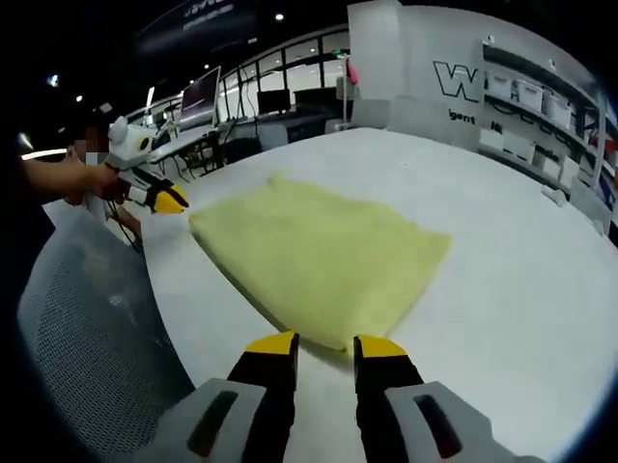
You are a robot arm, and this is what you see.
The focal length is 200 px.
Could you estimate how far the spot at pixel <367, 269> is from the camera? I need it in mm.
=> 209 mm
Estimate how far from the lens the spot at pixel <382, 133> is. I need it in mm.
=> 897 mm
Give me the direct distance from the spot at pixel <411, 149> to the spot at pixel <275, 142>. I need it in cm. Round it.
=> 188 cm
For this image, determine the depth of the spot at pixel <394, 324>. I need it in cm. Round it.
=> 16 cm
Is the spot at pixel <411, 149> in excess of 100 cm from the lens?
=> no
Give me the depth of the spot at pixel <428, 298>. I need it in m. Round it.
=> 0.18 m
